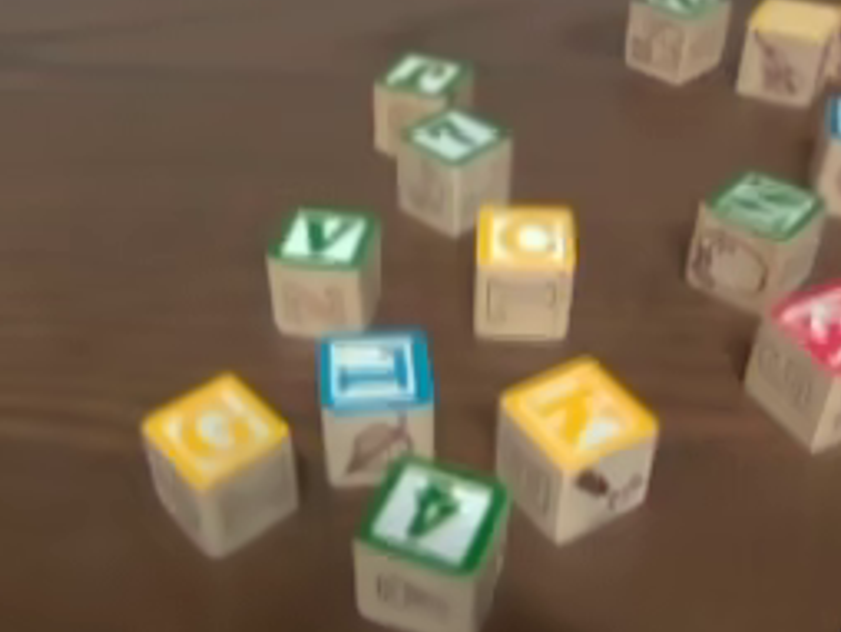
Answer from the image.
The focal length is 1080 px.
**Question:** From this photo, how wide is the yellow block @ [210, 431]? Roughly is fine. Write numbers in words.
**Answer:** three centimetres

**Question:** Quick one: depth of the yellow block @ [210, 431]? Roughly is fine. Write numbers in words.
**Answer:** twenty-eight centimetres

